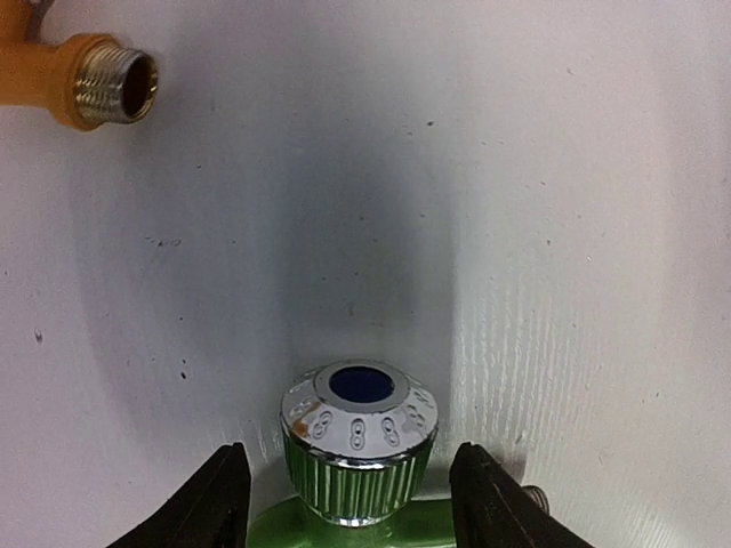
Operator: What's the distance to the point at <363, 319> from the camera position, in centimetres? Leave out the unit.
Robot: 11.1
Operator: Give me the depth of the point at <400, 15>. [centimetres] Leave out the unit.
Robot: 9.8
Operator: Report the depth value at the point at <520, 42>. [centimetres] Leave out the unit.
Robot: 10.2
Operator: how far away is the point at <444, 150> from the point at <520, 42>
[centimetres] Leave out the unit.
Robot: 4.7
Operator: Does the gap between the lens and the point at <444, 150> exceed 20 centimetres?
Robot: No.
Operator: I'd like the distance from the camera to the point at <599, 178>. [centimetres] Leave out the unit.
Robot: 11.0
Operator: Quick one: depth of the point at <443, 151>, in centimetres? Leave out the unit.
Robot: 10.5
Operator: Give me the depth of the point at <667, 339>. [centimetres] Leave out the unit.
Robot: 12.3
